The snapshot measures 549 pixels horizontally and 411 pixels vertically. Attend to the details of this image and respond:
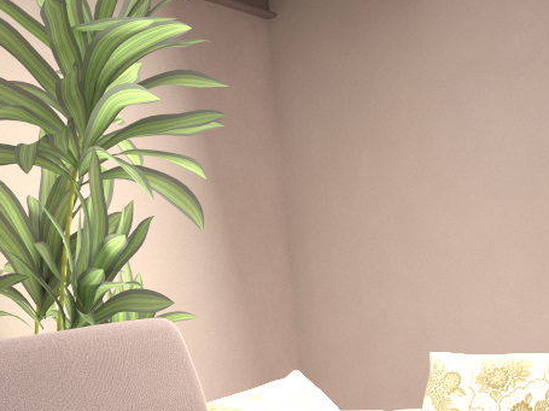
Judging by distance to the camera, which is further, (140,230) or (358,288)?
(358,288)

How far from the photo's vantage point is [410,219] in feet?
14.3

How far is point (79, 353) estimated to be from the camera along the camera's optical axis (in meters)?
1.94

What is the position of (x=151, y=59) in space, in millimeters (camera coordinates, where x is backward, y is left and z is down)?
(-3899, 417, -481)

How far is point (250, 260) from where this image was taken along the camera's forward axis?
170 inches

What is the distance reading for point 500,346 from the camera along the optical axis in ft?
13.7

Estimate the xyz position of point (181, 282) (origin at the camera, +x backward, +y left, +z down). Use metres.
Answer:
(-3.88, 0.33, 0.27)

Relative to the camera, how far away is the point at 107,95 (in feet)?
7.94

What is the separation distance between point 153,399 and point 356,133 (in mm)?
2556

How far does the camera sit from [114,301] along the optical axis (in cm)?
241

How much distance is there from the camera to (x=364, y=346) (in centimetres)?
444

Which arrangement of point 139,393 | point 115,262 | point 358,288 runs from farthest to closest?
point 358,288 → point 115,262 → point 139,393

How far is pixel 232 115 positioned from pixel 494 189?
3.40 ft

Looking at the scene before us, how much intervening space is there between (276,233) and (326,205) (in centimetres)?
23

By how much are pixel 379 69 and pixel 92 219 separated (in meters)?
2.22

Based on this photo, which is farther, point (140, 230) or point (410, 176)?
point (410, 176)

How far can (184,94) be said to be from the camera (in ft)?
13.3

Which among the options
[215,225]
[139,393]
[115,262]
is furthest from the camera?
[215,225]

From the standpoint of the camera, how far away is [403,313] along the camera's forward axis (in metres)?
4.36

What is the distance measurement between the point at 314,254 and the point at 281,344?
396mm

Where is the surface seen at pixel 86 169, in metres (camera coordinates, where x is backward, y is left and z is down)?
(-2.54, 0.42, -0.08)

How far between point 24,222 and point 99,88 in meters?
0.46

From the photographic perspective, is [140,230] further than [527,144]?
No
